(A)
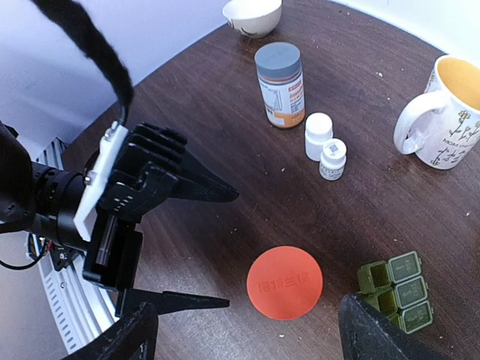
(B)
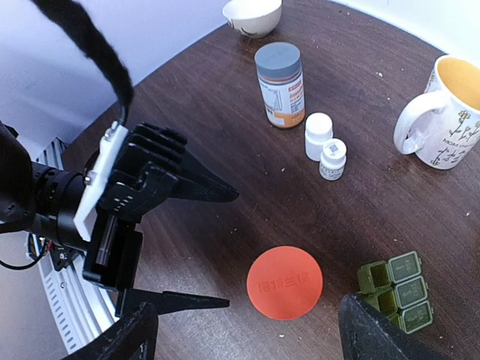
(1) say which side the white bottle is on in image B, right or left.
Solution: right
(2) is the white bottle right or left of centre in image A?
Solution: right
